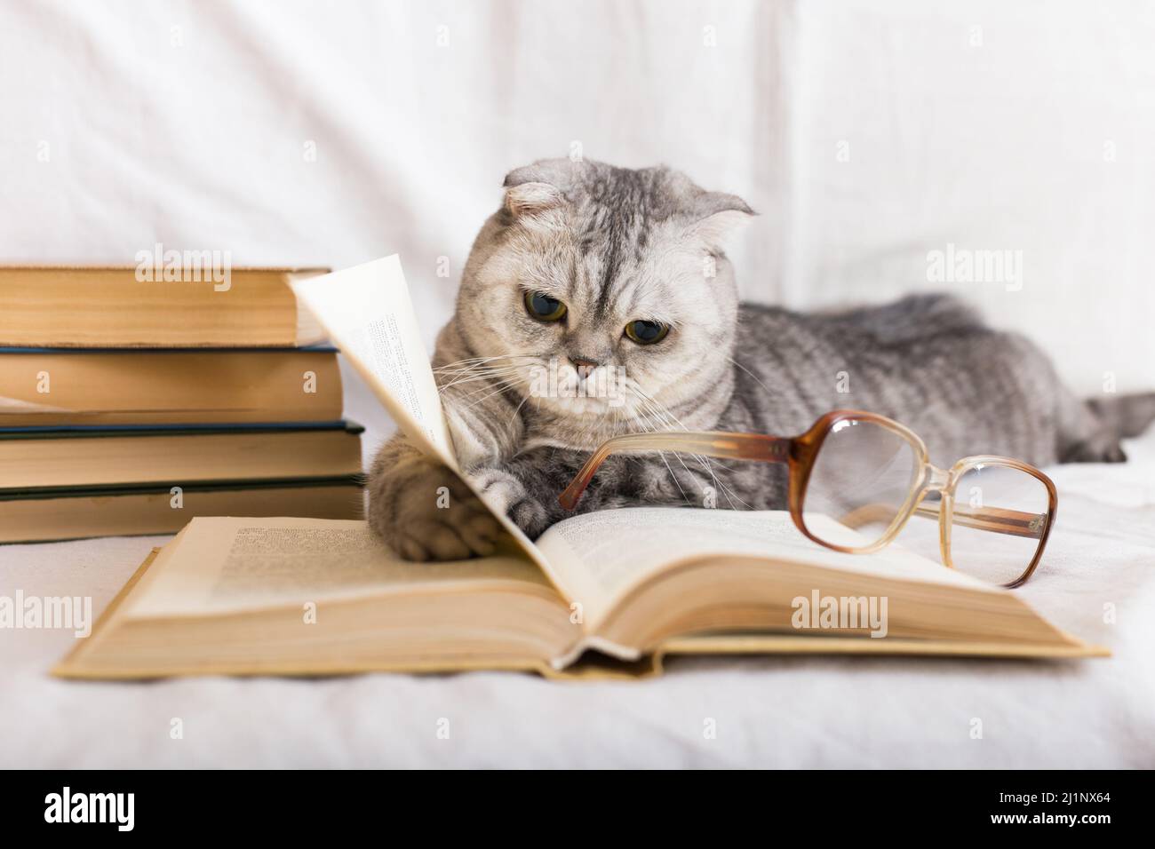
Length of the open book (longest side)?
25.2 centimetres
